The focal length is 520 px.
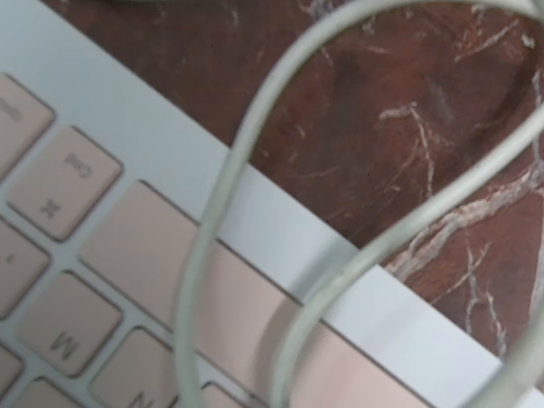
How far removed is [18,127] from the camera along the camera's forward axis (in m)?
0.124

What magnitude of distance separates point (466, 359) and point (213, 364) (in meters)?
0.050

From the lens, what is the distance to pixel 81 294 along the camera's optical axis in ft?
0.375

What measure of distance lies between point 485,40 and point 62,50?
8.9 centimetres

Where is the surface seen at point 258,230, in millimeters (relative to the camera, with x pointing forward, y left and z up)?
(111, 2, -5)

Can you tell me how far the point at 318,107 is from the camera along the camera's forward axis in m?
0.119

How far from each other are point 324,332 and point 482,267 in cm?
3.6

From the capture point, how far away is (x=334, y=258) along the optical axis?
0.107 metres

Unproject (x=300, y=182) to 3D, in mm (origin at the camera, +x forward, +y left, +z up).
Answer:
(116, -7, 4)

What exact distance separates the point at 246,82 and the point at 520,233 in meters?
0.068

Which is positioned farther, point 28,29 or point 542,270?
point 28,29

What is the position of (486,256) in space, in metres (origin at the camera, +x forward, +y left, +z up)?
(0.104, -0.046, -0.010)

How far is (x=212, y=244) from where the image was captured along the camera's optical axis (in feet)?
0.367

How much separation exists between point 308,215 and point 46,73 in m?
0.059

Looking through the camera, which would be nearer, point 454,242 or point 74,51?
point 454,242

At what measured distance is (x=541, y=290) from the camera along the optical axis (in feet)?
0.327

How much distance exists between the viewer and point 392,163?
11.3 cm

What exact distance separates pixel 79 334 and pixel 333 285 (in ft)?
0.159

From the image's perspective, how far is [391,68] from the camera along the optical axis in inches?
4.65

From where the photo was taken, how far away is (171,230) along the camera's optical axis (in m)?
0.114

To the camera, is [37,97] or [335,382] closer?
[335,382]
